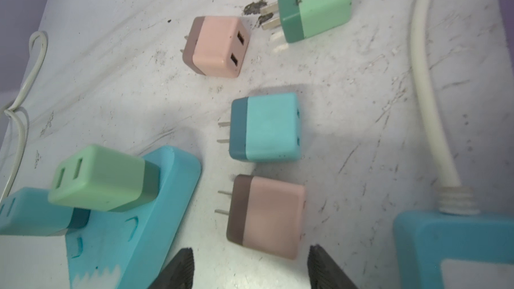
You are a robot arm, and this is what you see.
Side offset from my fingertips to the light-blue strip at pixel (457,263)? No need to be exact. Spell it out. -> eighty-three millimetres to the right
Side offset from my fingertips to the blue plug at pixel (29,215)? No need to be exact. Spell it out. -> one hundred fifty-one millimetres to the left
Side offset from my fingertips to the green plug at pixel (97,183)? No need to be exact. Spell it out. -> seventy-nine millimetres to the left
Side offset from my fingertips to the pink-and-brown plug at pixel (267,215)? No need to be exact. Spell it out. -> twelve millimetres to the right
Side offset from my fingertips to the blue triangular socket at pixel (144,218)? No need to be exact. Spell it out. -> seventy-two millimetres to the left
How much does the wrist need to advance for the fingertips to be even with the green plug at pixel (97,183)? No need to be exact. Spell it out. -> twenty-two millimetres
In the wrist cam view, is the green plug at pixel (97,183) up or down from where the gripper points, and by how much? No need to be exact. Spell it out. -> twenty-six millimetres up
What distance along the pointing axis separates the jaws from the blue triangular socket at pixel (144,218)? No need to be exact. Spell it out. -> thirty-eight millimetres
